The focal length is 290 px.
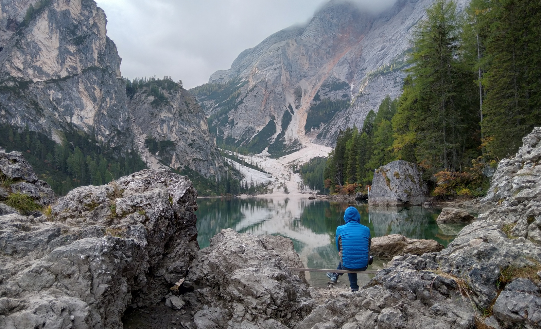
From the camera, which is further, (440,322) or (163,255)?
(163,255)

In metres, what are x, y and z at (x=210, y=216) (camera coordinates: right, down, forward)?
(-8.99, 7.83, 43.80)

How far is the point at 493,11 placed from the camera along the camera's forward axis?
2103 centimetres

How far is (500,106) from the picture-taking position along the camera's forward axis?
64.3ft

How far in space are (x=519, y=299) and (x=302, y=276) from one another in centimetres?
661

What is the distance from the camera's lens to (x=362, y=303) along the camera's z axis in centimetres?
429

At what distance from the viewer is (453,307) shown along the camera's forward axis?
11.7ft

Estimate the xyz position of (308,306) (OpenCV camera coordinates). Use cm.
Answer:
(82, 301, 608)

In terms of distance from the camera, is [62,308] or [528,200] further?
[528,200]

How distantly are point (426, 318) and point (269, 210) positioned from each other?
53.2 m

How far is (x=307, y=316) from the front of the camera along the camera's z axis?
526 centimetres

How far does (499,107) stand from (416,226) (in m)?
10.1

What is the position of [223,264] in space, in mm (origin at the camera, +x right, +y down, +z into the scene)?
(-1117, 2412, 6919)

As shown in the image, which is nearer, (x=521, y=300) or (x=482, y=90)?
(x=521, y=300)

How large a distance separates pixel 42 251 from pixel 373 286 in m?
5.43

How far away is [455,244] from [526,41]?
20.2 m

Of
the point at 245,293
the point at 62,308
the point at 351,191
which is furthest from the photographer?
the point at 351,191

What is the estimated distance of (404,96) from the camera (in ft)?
126

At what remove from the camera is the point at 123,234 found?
6.02 m

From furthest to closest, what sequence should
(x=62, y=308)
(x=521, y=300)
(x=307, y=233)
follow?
(x=307, y=233) → (x=62, y=308) → (x=521, y=300)

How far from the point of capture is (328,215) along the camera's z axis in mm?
34946

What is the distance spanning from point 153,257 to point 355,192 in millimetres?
58785

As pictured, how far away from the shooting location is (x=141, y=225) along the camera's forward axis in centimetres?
638
